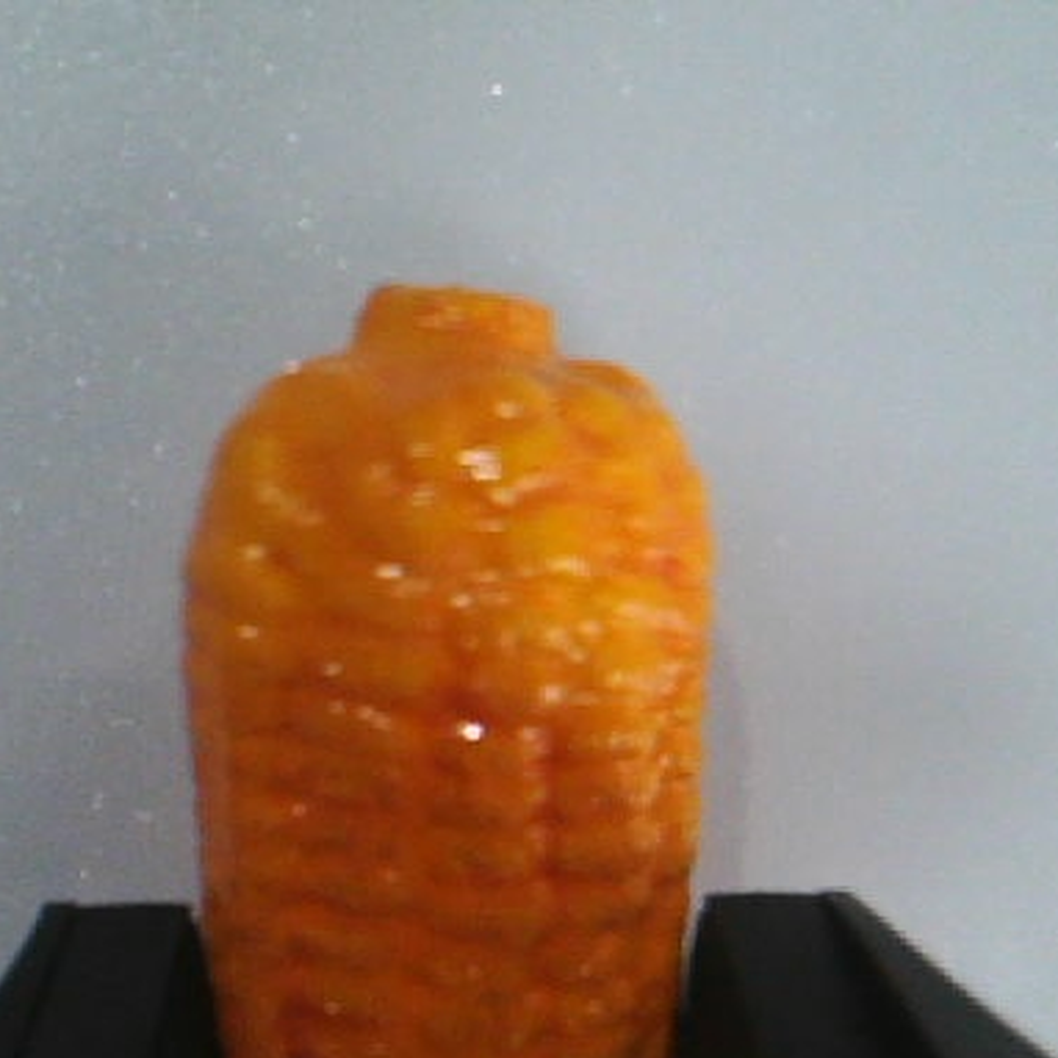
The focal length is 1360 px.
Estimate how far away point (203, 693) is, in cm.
10.4
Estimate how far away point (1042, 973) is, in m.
0.149
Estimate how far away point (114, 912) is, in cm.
10.6
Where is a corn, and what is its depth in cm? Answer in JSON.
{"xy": [450, 751], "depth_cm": 9.9}
